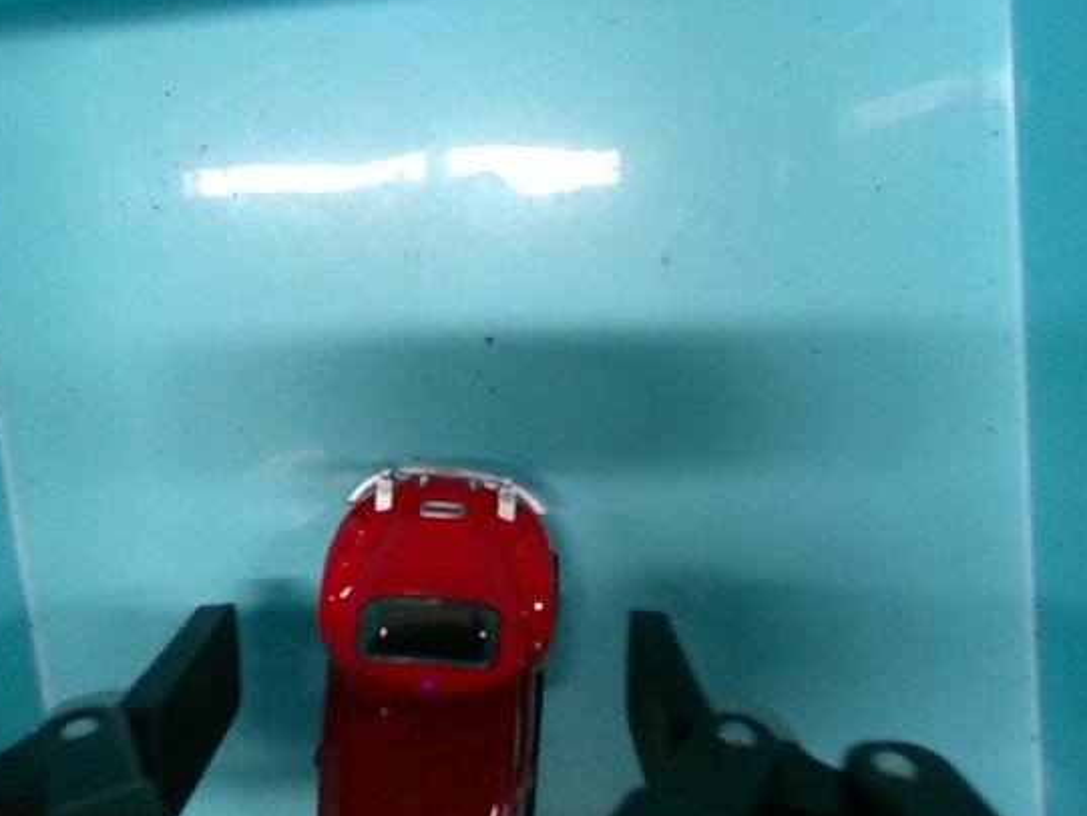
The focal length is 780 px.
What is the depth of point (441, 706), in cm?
13.4
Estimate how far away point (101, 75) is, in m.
0.160
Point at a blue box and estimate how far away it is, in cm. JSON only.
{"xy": [688, 201], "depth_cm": 15.9}
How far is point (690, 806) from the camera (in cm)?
8.9
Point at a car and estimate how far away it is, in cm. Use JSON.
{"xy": [441, 569], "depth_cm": 14.0}
